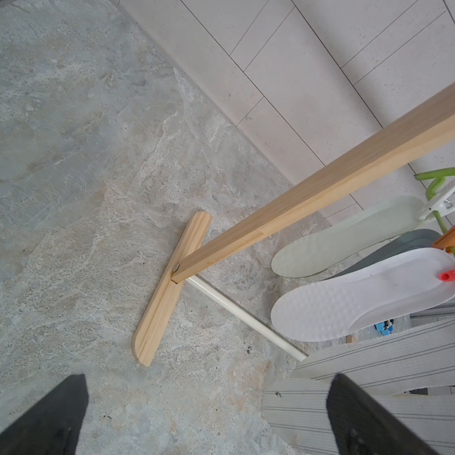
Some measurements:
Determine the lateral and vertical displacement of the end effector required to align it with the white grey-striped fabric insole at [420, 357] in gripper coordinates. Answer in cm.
Right 20.5 centimetres, down 11.7 centimetres.
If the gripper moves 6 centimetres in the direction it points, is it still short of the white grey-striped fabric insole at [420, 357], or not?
Yes.
